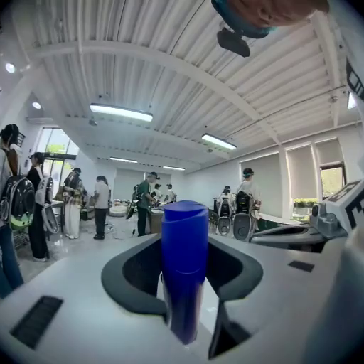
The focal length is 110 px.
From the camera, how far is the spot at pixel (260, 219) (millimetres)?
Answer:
2565
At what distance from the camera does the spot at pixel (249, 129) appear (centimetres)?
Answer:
242.4
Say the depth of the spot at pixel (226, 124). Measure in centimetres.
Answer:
240.3
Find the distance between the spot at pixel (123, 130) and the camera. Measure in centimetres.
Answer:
246.7
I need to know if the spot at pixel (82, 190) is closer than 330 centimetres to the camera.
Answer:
yes
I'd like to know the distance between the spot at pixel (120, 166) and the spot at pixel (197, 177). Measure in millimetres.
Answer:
4295
